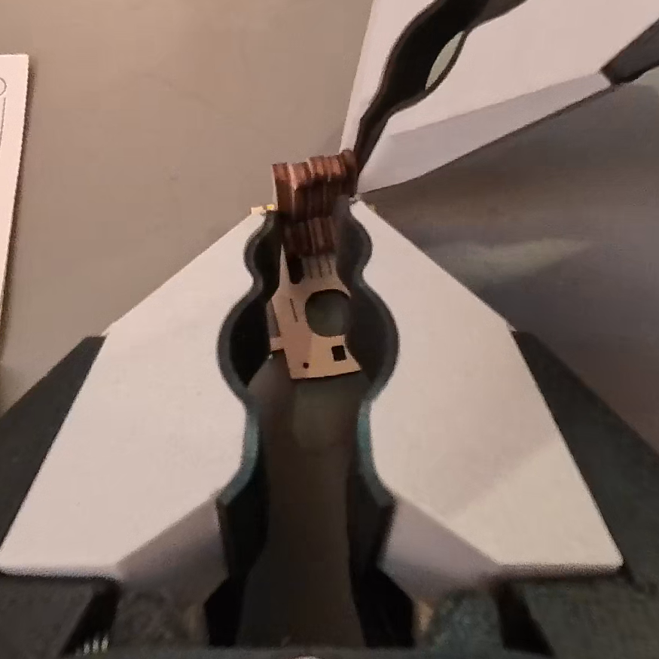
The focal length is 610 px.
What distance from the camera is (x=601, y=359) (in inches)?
6.65

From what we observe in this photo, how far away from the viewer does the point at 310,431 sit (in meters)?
0.15

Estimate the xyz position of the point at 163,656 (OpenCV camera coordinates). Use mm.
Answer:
(-14, 28, 54)

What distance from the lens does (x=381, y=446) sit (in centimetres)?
7.8

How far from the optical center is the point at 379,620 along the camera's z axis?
0.15 metres

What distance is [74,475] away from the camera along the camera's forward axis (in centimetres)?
7.3

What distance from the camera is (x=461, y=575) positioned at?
67 millimetres

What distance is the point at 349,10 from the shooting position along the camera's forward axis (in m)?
0.18

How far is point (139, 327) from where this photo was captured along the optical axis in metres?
0.10

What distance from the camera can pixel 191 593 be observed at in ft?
0.24
